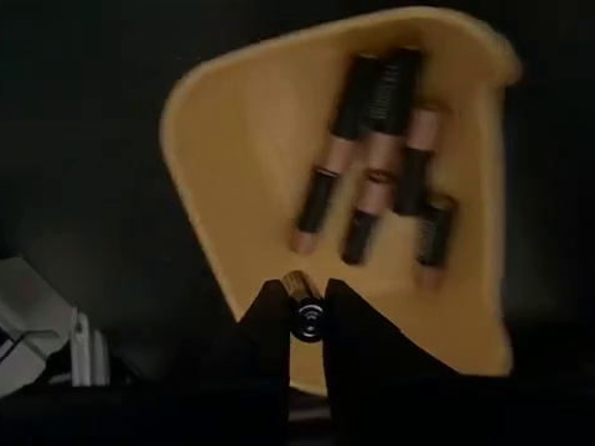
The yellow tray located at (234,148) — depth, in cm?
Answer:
I'd estimate 16.5 centimeters.
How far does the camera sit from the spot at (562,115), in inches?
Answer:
Roughly 6.6 inches.
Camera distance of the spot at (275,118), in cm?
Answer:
It's 17.3 centimeters away.
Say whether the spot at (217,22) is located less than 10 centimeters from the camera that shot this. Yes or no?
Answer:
no
